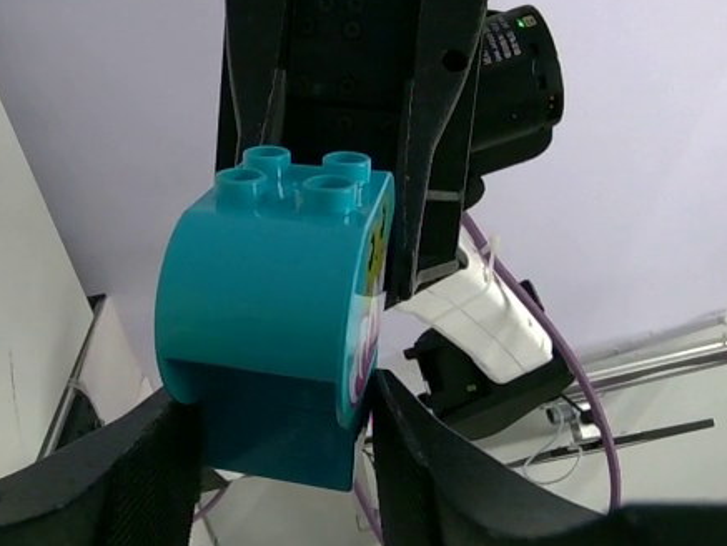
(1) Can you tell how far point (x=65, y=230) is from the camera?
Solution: It's roughly 75.3 centimeters from the lens.
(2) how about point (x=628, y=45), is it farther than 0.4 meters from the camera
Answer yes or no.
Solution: Yes
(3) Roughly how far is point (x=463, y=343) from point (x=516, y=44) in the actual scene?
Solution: I get 24.7 centimeters.
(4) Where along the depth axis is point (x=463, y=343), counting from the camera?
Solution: I'd estimate 48.1 centimeters.
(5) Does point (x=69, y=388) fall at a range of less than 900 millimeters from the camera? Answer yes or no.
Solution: Yes
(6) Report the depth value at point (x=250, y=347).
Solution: 10.1 centimeters, roughly.
